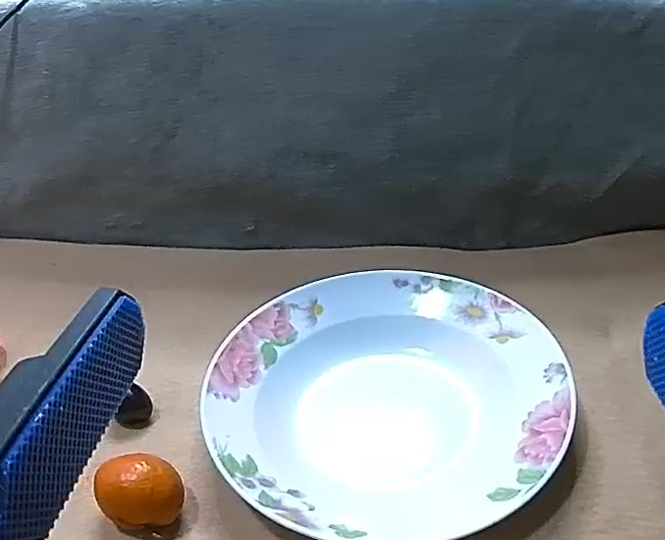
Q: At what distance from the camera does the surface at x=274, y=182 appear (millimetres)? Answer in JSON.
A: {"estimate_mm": 401}
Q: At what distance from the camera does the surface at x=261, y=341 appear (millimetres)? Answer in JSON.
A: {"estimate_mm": 332}
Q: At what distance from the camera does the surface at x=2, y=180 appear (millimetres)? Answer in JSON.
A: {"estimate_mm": 414}
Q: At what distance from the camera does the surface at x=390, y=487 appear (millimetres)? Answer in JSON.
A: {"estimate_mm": 271}
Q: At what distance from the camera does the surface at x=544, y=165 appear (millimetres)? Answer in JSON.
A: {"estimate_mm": 381}
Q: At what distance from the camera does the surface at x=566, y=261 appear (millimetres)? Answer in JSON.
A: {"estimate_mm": 399}
